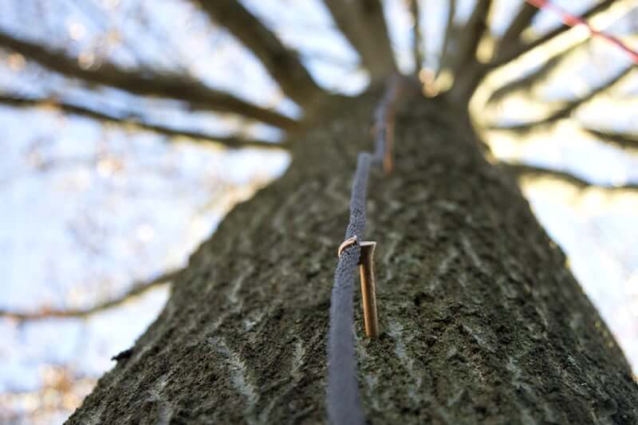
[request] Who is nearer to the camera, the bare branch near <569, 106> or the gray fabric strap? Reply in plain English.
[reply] Looking at the bare branch near <569, 106> and the gray fabric strap, what sits nearer the lens is the gray fabric strap.
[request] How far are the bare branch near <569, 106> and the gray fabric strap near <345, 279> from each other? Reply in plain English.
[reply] The distance from the bare branch near <569, 106> to the gray fabric strap near <345, 279> is 262 cm.
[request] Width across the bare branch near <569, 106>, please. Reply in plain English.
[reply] Width-wise, the bare branch near <569, 106> comes in at 5 cm.
